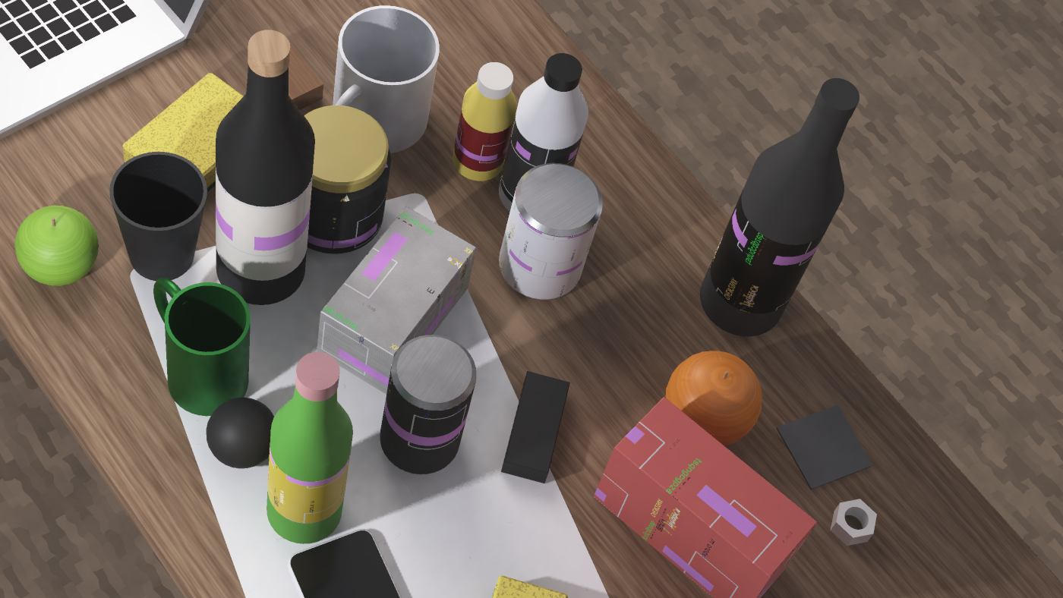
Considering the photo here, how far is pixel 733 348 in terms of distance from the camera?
5.177 ft

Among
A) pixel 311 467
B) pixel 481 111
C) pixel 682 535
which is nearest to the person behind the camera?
pixel 311 467

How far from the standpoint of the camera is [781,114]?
115.56 inches

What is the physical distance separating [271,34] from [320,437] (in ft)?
0.959

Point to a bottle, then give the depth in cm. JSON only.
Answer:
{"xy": [263, 180], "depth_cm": 137.3}

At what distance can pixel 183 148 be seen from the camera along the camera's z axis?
1.563m

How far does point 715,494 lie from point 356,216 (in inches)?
15.12

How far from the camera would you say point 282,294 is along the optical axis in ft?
5.010

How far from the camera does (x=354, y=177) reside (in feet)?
4.862

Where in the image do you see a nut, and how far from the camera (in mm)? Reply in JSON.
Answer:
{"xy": [860, 514], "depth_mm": 1502}

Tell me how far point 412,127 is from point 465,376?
31.7 cm

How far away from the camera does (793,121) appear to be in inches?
115.41

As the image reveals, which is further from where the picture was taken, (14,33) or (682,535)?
(14,33)

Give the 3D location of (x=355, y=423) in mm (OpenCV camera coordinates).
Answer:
(-145, 102, 1486)

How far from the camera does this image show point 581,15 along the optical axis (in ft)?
9.777

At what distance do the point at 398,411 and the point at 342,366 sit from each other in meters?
0.129

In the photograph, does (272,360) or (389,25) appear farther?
(389,25)

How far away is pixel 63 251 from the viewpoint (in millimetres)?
1466

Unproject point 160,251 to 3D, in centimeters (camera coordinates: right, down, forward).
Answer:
(-30.3, -3.9, 147.5)
